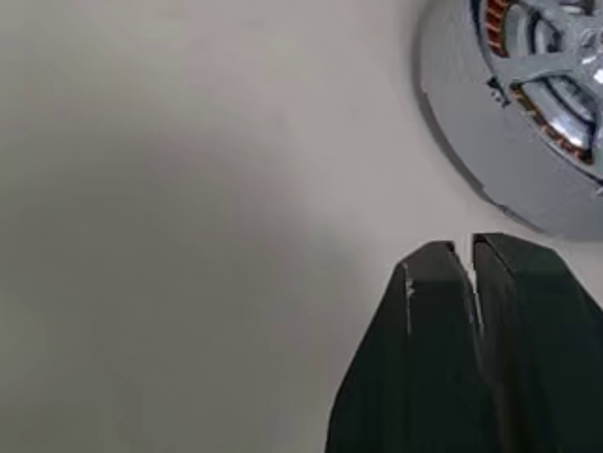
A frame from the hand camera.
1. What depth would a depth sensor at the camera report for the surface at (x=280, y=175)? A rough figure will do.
Approximately 0.15m.
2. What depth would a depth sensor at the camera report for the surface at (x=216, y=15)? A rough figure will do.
Approximately 0.16m.
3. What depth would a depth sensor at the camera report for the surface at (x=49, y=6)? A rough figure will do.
Approximately 0.15m.
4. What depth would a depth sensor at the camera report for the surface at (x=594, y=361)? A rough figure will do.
Approximately 0.07m.
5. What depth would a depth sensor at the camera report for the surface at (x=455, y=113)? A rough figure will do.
Approximately 0.17m.
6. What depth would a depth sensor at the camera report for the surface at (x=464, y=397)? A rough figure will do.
Approximately 0.07m.
